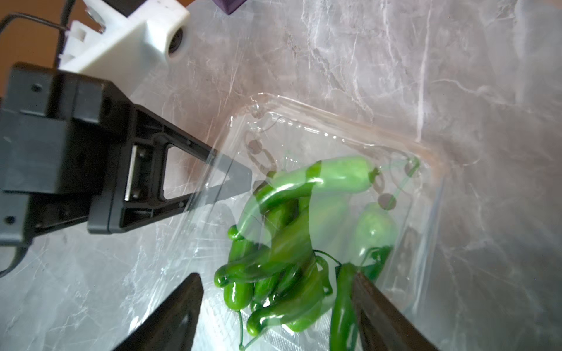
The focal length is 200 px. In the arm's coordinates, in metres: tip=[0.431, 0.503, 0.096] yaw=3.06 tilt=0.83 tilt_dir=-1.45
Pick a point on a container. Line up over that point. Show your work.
Container: pixel (279, 134)
Spot straight below the gripper: (296, 269)
Offset right in the image: about -0.013 m
Offset up in the image: about 0.119 m
Image right, in the arm's axes = (cos(yaw), sin(yaw)) = (cos(3.06), sin(3.06)) = (-0.997, 0.082)
Image up, in the arm's axes = (-sin(yaw), cos(yaw)) = (-0.082, -0.997)
Move = offset right * image right + offset up * image up = -0.013 * (-0.997, 0.082) + 0.119 * (-0.082, -0.997) = (0.003, -0.120) m
Target = tip + move = (0.431, 0.503) + (0.003, -0.120) = (0.434, 0.383) m
Length of the move = sqrt(0.003^2 + (-0.120)^2) = 0.120 m
Lined up before moving (within 0.02 m)? 0.120 >= 0.02, so no
